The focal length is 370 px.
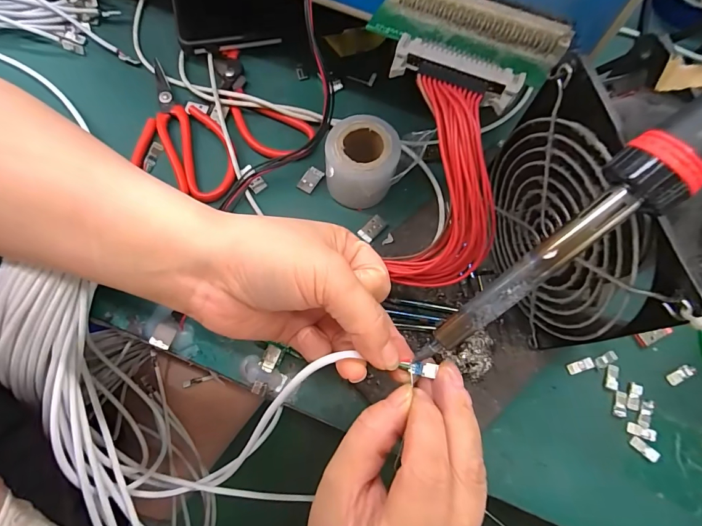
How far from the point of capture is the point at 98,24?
1.042 ft

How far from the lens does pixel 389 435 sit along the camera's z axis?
0.518 ft

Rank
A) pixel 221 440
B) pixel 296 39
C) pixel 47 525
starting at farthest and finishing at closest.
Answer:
pixel 221 440 → pixel 296 39 → pixel 47 525

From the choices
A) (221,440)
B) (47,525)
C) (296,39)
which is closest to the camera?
(47,525)

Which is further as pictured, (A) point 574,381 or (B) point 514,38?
(A) point 574,381

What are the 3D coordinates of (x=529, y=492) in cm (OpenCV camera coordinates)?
(10.5, 13.7, 22.0)

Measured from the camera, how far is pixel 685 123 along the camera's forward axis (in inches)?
4.97

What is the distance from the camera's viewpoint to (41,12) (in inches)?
12.13

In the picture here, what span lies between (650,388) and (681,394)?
0.019 meters

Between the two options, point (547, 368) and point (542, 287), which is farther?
point (547, 368)

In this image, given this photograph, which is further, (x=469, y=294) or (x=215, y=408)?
(x=215, y=408)

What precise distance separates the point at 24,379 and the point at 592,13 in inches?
14.76

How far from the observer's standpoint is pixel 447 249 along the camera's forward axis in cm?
19.2

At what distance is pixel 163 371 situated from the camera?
0.373 metres

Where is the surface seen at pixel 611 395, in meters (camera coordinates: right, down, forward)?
(0.163, 0.085, 0.243)

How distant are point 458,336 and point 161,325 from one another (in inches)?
7.28

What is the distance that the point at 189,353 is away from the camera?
0.764 feet

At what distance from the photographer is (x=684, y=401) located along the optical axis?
0.801ft

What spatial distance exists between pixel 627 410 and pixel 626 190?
0.177 metres

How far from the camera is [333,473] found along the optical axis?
0.162m

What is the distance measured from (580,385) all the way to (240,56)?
13.78 inches

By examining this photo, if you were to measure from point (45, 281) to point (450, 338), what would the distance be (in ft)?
0.748

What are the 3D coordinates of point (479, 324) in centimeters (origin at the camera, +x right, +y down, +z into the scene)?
(5.2, 2.6, 15.7)
